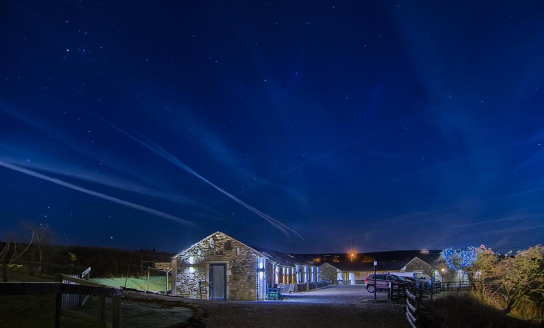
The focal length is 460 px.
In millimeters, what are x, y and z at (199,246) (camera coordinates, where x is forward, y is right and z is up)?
(32531, -5185, -5853)

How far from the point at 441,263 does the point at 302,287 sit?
2465cm

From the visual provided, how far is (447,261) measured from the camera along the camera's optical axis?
1690 inches

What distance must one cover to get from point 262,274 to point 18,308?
82.8 feet

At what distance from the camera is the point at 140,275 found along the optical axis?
156 ft

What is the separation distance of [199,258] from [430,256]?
5701 cm

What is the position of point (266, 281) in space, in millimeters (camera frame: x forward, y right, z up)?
(31781, -370, -8197)

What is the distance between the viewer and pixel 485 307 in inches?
928

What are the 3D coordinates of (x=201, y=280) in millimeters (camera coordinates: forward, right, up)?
(31938, -4960, -8150)

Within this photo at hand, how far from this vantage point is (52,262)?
47.2m

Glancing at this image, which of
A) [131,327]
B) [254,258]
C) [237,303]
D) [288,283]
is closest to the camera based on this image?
[131,327]

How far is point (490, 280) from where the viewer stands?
29500 millimetres

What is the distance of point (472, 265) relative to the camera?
1196 inches

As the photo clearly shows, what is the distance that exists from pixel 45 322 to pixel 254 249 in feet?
91.0

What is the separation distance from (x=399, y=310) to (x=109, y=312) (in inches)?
482

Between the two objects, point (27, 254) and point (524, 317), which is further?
point (27, 254)

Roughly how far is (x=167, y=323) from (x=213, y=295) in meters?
22.1

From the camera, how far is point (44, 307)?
4219 mm

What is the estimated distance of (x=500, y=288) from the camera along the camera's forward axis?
93.2 ft

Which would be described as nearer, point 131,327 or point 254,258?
point 131,327

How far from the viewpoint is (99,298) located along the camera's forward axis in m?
6.60

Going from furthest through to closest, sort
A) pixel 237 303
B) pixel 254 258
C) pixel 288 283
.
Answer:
pixel 288 283
pixel 254 258
pixel 237 303
